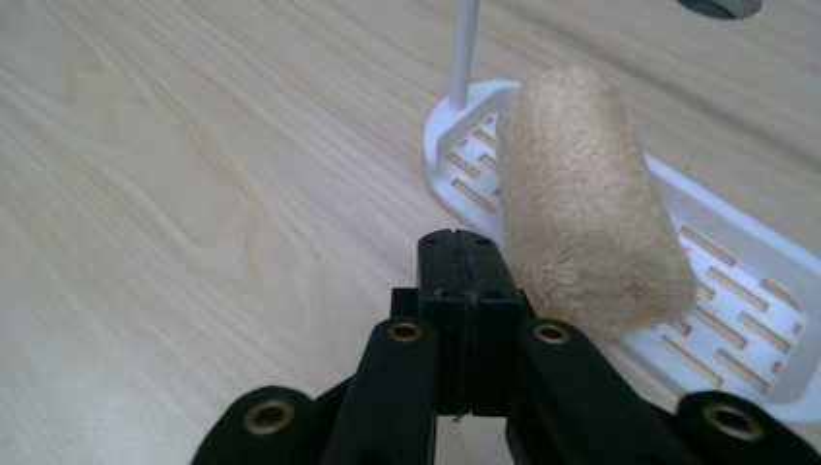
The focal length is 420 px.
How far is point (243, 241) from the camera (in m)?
0.166
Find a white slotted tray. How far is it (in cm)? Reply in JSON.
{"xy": [740, 349], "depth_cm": 14.2}
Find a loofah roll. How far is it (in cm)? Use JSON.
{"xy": [597, 256], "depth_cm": 11.7}
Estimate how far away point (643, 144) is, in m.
0.184
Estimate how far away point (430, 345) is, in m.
0.069
